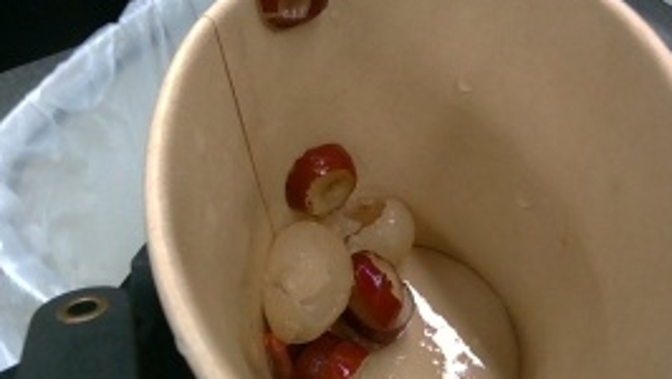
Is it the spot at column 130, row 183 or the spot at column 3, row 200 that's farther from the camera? The spot at column 130, row 183
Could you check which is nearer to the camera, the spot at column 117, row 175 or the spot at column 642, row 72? The spot at column 642, row 72
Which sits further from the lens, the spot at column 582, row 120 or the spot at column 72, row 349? The spot at column 582, row 120
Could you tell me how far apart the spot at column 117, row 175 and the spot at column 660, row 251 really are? 10.6 inches
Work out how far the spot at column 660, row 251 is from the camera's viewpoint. 3.1 inches
